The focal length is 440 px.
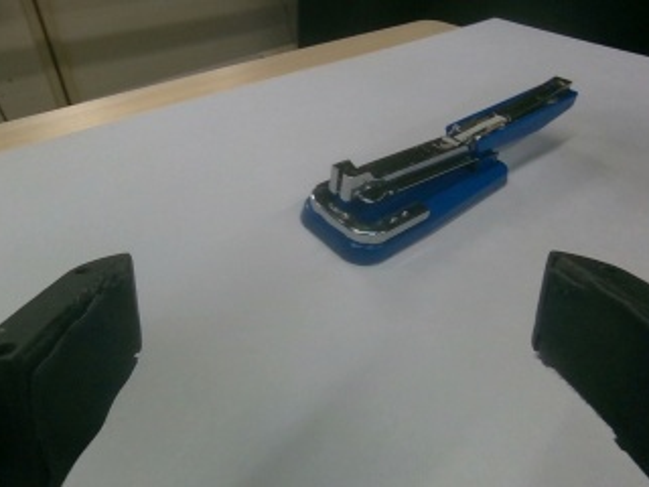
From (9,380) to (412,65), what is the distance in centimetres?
44.6

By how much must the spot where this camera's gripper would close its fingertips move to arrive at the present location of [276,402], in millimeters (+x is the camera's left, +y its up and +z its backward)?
(19, -53, -52)

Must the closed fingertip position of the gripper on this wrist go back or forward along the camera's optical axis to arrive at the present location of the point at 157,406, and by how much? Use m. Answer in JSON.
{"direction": "forward", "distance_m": 0.047}

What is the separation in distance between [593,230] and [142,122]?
307 millimetres

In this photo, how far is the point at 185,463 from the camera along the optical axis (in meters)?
0.15

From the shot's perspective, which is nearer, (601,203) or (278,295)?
(278,295)

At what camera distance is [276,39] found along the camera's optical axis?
1664 millimetres

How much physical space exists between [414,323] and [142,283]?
0.422 ft

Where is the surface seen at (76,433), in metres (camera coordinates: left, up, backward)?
(0.039, -0.030, -0.067)

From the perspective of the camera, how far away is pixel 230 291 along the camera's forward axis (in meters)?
0.21

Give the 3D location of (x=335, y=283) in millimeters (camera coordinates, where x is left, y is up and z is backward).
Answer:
(-5, -19, -214)

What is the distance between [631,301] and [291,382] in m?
0.12

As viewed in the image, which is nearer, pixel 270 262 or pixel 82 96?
pixel 270 262

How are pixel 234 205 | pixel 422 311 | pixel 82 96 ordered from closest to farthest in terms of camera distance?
pixel 422 311 < pixel 234 205 < pixel 82 96

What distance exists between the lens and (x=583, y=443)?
0.16 meters

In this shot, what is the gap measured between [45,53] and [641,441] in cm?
149.2

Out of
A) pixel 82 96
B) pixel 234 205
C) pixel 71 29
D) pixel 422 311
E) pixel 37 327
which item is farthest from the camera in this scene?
pixel 82 96

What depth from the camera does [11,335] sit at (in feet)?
0.20

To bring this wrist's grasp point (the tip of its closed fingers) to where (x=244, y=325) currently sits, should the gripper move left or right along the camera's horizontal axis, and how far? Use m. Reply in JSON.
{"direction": "left", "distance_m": 0.036}

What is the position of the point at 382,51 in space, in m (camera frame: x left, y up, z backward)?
(-0.059, 0.200, -0.465)

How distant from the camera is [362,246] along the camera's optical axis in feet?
0.73

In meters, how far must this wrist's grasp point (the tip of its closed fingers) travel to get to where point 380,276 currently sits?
0.11

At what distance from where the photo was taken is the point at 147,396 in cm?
16.3

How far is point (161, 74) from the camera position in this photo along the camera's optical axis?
4.722 feet

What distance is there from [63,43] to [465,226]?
1.37m

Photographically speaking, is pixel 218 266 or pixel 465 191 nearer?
pixel 218 266

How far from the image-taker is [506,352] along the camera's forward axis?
19.2cm
